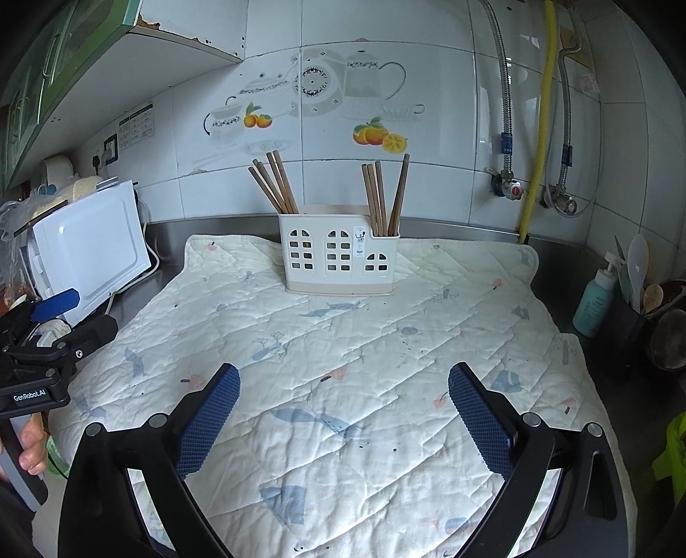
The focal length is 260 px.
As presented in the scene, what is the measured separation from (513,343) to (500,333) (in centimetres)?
2.8

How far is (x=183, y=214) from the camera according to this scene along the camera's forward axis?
0.56 meters

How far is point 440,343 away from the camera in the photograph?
34.3cm

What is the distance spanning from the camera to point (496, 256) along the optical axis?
0.45 m

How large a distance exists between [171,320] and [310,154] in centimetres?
39.8

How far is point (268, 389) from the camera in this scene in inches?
11.00

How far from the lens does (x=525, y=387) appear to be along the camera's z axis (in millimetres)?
255

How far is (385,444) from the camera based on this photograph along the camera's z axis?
0.718ft

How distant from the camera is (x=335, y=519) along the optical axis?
0.509 ft

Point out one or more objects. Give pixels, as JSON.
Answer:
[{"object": "soap bottle", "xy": [598, 303]}]

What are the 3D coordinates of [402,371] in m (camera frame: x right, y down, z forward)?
(0.073, 0.096, 0.302)

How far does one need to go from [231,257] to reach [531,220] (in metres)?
0.65

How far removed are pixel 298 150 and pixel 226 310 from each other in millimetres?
328

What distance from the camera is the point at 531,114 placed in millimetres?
322

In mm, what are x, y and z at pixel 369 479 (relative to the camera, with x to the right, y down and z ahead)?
(24, 165, 189)

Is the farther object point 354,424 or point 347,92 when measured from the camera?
point 347,92

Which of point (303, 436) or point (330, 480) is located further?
point (303, 436)

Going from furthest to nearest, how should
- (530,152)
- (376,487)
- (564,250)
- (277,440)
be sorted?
(564,250) > (530,152) > (277,440) > (376,487)
